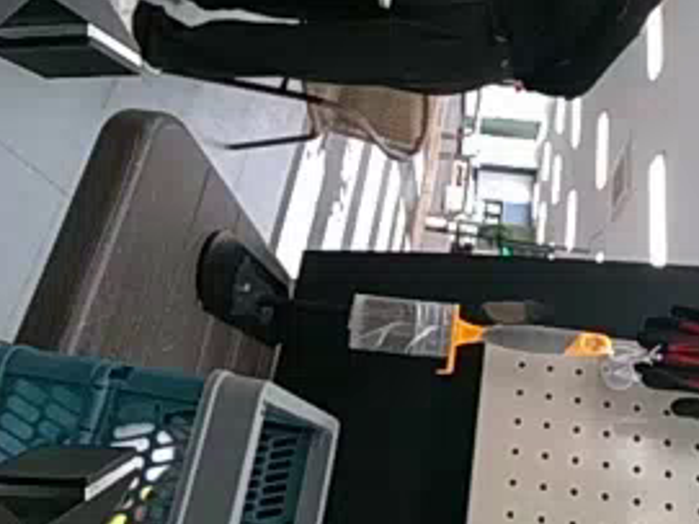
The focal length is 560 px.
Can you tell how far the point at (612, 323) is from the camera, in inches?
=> It's about 23.7 in away.
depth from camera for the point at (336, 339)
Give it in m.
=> It's 0.665 m away.
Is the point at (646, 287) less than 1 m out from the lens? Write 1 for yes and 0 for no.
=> 1
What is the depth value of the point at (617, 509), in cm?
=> Maybe 50.2 cm.
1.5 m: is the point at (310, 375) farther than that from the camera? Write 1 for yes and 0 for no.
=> 0
